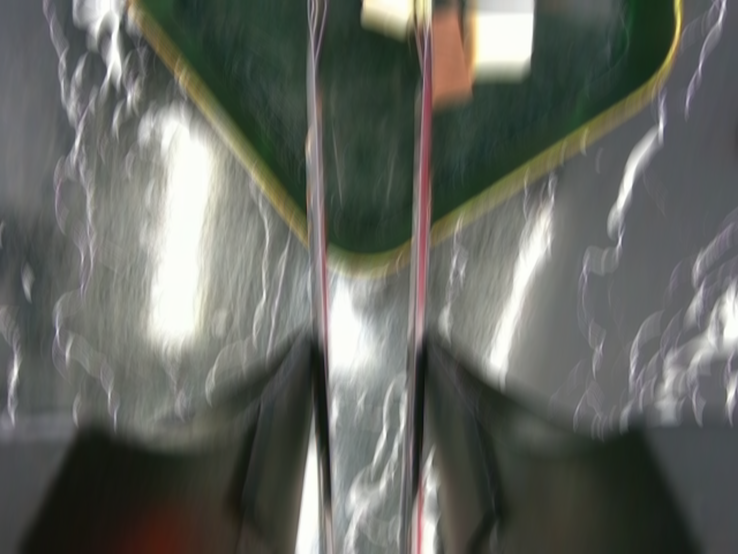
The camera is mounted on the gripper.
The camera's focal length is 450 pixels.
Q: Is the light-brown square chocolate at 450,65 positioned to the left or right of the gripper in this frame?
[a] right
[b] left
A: [a] right
